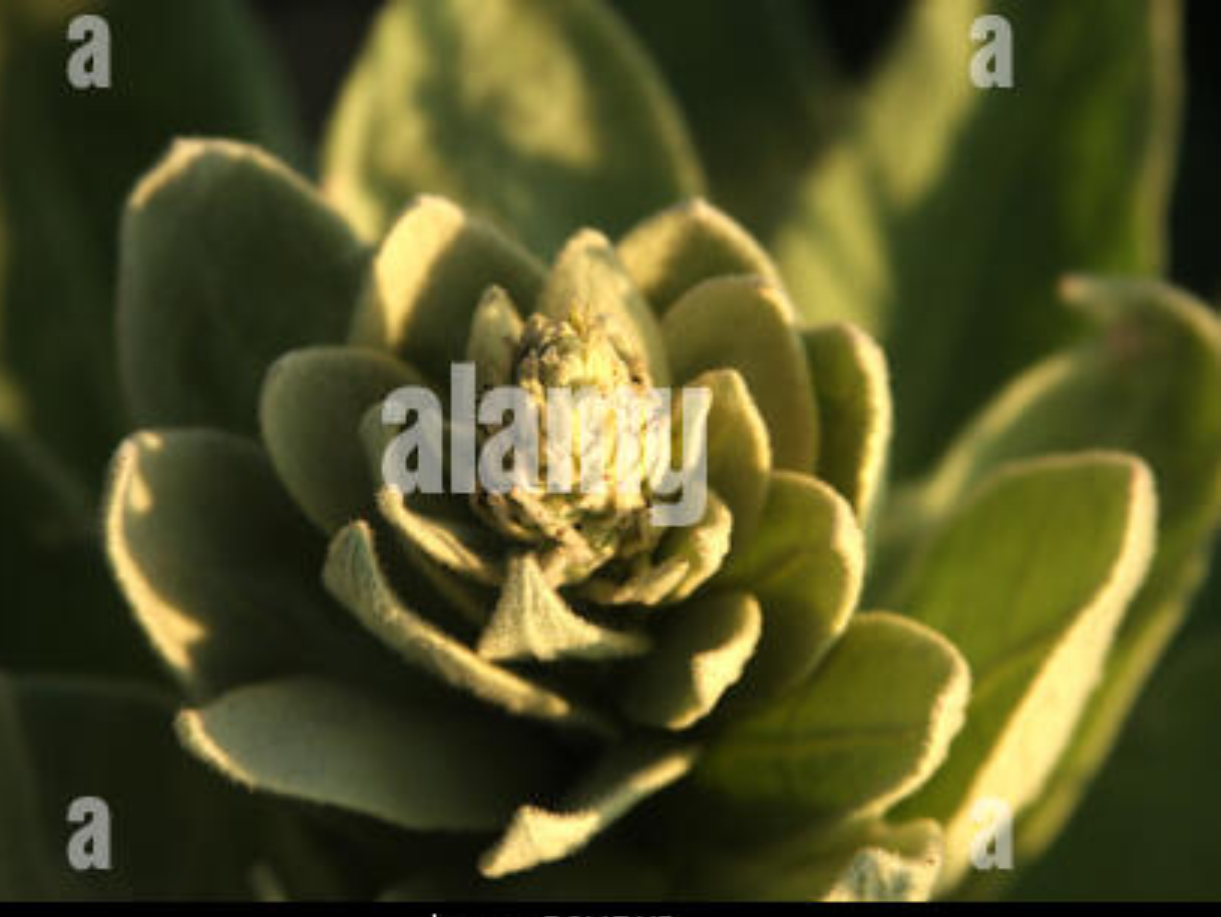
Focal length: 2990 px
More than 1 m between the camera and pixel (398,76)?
No
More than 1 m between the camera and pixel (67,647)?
No
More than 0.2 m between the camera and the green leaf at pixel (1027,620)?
Yes
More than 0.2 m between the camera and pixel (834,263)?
Yes
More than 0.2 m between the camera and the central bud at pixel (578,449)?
Yes
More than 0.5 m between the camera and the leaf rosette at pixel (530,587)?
No
